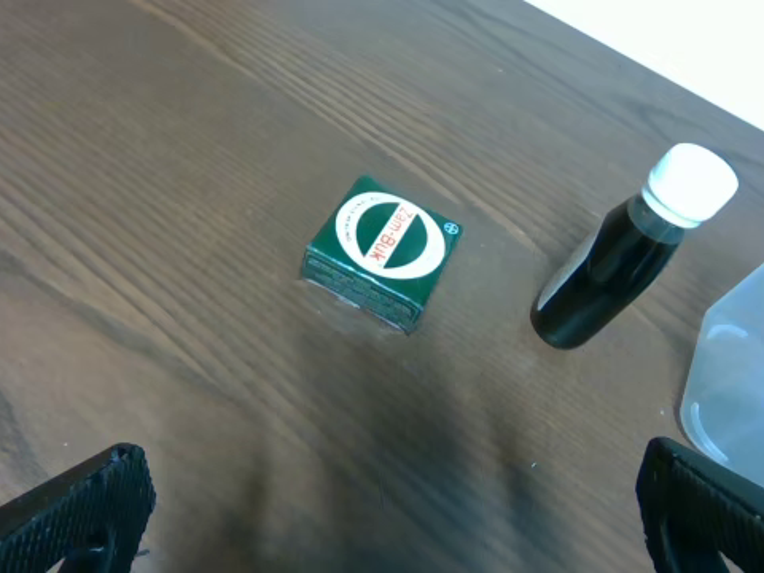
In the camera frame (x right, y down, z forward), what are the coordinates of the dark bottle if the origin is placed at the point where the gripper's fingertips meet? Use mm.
[107, -48, 134]
